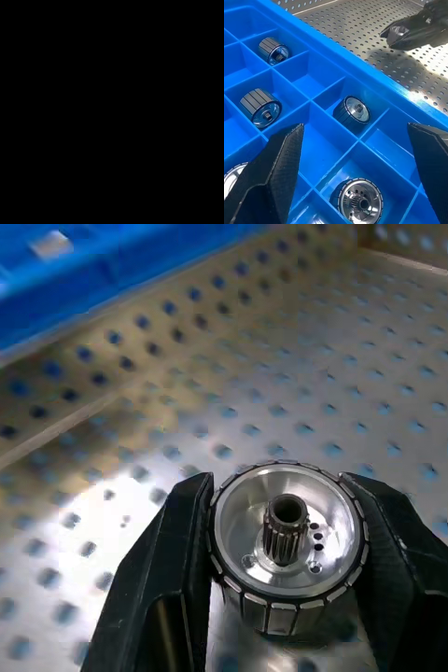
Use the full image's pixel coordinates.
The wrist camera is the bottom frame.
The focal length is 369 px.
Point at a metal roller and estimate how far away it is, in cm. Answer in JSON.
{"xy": [288, 541], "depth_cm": 7.5}
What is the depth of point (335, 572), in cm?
7.4
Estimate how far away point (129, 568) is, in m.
0.065
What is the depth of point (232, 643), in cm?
10.0
